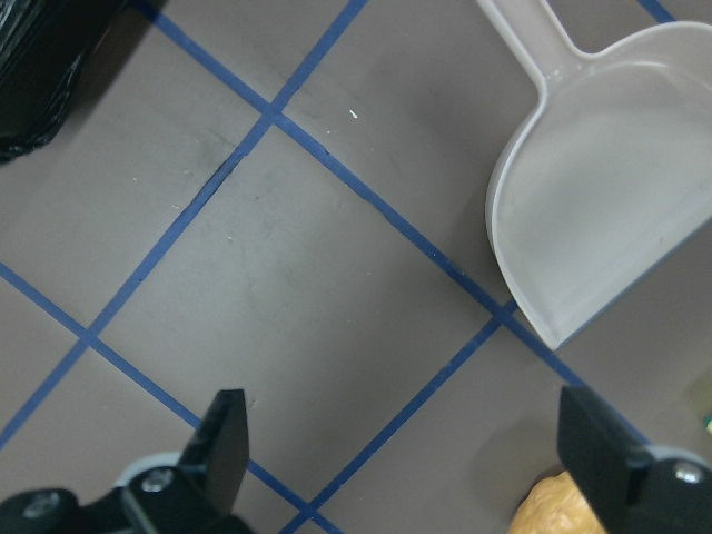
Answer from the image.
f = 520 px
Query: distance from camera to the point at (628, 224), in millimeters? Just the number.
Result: 397
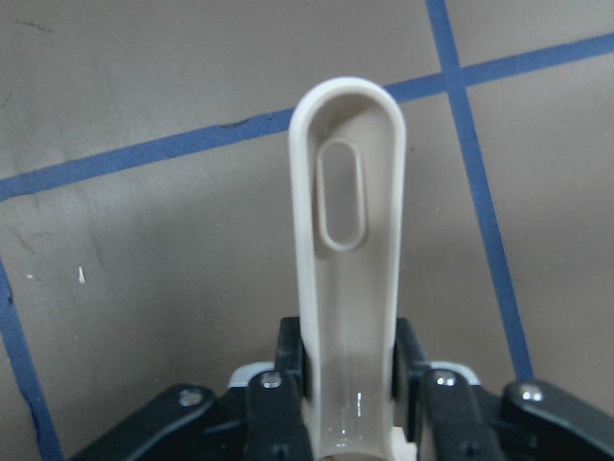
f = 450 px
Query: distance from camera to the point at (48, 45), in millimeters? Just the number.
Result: 206
